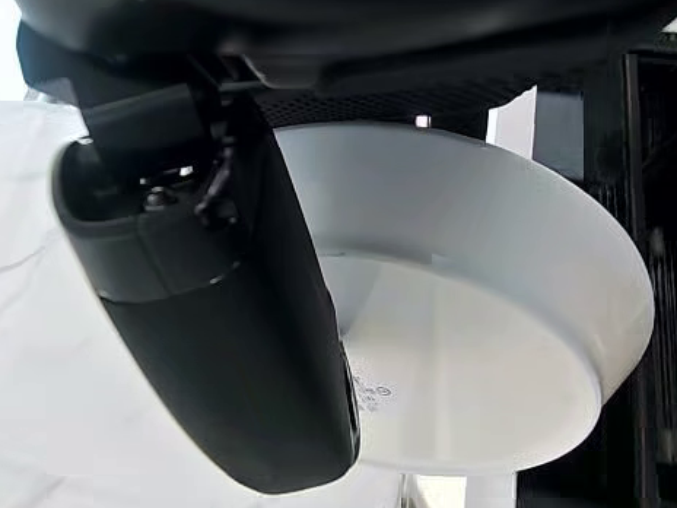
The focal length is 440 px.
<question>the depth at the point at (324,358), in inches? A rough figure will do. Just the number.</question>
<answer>3</answer>
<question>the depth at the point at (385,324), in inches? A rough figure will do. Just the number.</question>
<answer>5</answer>
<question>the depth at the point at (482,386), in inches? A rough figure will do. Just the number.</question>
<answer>6</answer>
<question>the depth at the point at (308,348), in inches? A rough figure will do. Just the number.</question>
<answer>3</answer>
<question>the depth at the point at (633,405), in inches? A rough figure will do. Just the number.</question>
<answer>16</answer>
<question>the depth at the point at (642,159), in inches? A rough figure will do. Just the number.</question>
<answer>19</answer>
